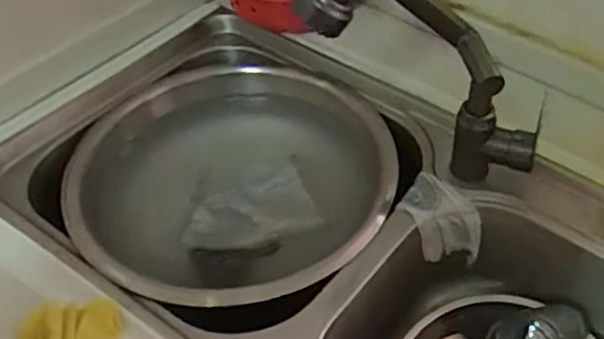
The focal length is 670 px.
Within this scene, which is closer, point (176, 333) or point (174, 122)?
point (176, 333)

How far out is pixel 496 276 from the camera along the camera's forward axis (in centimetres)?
74.3

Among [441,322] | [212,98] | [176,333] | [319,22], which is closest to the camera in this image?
[319,22]

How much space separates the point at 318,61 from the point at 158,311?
1.246 feet

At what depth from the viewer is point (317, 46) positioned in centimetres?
87.2

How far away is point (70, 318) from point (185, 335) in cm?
9.5

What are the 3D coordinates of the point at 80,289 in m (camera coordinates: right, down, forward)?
(-0.193, 0.106, 0.629)

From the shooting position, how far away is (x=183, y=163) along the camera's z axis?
0.836 meters

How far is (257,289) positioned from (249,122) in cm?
28.5

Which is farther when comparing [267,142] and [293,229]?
[267,142]

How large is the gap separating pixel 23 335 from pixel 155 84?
35.0 cm

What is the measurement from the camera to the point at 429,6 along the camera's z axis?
608mm

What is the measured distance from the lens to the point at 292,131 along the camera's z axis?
845 millimetres

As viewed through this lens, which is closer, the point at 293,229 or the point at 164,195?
the point at 293,229

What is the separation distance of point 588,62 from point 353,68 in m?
0.290

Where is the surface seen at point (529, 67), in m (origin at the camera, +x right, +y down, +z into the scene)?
(0.287, -0.130, 0.821)

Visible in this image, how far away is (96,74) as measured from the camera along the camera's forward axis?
0.839 metres

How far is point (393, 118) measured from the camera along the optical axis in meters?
0.806

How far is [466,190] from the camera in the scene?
70.1cm

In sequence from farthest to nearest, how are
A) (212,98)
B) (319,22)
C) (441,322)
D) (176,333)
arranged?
(212,98) > (441,322) > (176,333) > (319,22)

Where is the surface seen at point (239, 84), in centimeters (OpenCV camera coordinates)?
(-7.6, -10.7, 86.8)

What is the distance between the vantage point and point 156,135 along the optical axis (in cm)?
84.0

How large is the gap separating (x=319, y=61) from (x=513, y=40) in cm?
24.7
